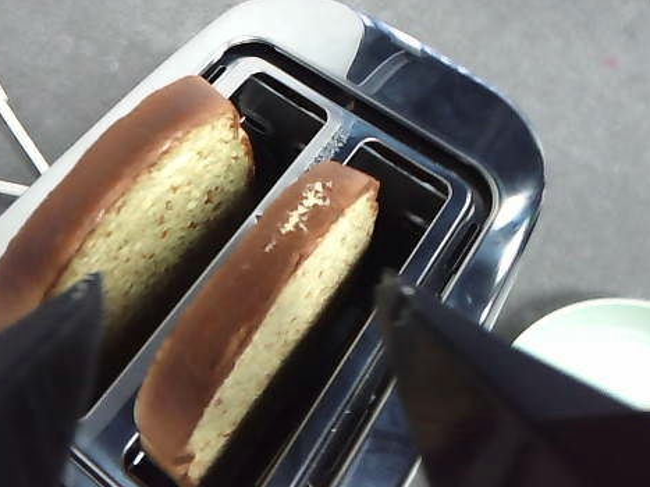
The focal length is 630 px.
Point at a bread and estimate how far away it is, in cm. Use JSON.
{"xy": [248, 317], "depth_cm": 15.1}
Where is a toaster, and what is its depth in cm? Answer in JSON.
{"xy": [325, 84], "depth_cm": 24.6}
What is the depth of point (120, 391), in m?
0.195
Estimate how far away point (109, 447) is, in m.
0.185
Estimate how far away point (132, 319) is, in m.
0.219
